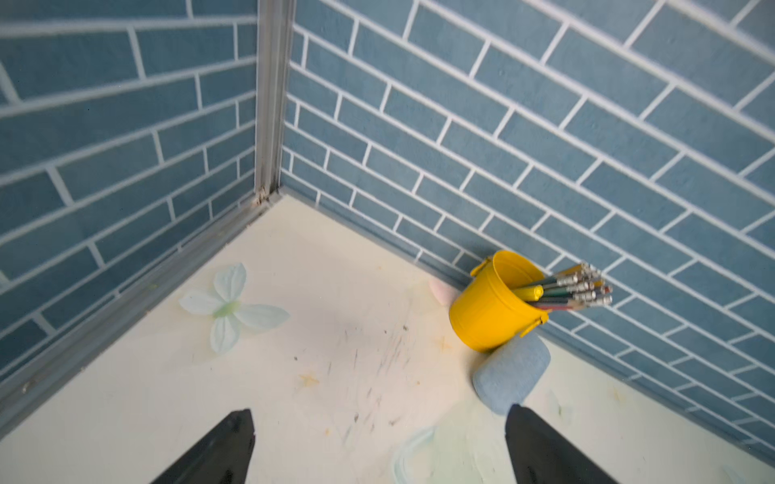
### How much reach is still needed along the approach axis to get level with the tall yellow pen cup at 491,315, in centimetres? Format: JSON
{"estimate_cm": 23.5}

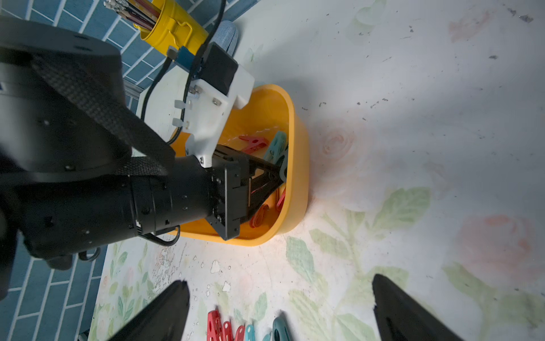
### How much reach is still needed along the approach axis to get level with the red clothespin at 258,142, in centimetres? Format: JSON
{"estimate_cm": 21.1}

